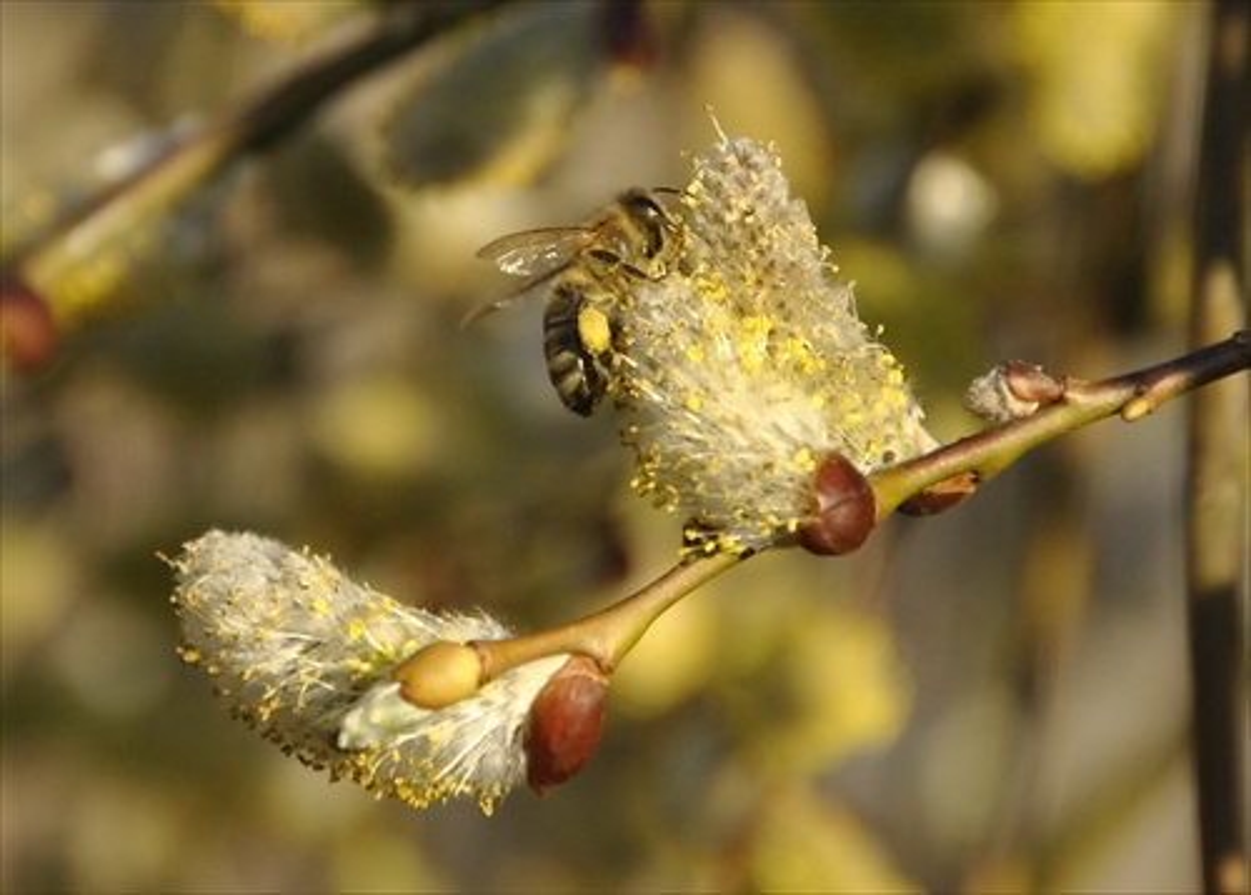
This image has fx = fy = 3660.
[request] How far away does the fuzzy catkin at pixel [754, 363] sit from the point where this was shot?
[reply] About 18.7 cm.
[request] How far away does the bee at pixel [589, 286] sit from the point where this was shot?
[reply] About 21.1 cm.
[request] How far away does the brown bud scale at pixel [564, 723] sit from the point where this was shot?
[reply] About 18.1 cm.
